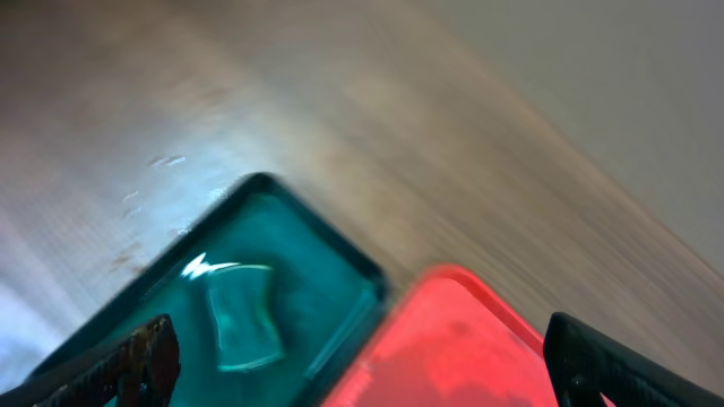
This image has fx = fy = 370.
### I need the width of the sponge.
About 53mm across.

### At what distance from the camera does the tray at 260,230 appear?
Roughly 386mm from the viewpoint.

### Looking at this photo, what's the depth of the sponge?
It's about 347mm away.

